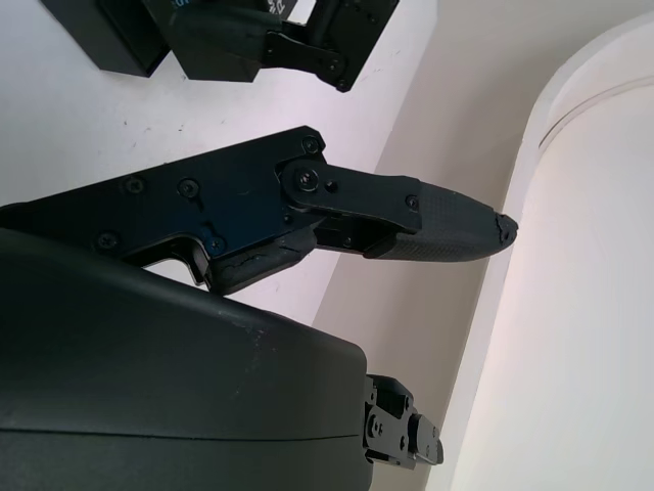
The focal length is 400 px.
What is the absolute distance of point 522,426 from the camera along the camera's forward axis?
686mm

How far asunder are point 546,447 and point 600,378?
146mm

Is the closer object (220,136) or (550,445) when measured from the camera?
(220,136)

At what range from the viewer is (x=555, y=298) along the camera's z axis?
73.7 cm

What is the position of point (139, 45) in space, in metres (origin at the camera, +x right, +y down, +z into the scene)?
(-0.097, -0.099, 0.196)

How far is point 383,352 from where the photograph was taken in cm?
75.9

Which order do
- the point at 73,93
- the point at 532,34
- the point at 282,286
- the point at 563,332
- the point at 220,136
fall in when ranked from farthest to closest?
1. the point at 532,34
2. the point at 563,332
3. the point at 282,286
4. the point at 220,136
5. the point at 73,93

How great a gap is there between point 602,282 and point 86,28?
2.684 ft

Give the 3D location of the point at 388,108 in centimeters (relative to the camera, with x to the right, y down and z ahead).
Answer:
(10.0, -26.0, 75.8)

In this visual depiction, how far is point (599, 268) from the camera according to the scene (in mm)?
728

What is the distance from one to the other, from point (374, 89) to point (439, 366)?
0.504m

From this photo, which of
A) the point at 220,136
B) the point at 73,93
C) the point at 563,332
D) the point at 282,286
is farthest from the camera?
the point at 563,332

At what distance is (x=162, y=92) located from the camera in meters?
0.269

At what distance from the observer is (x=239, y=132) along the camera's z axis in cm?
35.6

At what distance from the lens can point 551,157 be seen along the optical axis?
0.830 meters

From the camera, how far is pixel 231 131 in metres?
0.345

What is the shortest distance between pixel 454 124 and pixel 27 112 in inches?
33.36

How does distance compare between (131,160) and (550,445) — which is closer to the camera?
(131,160)

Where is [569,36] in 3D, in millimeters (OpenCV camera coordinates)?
(512, -460, 870)

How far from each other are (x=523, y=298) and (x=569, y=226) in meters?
0.169

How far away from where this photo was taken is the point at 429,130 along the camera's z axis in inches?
35.33

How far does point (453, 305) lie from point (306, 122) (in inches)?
18.04

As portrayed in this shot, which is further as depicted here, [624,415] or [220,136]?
[624,415]
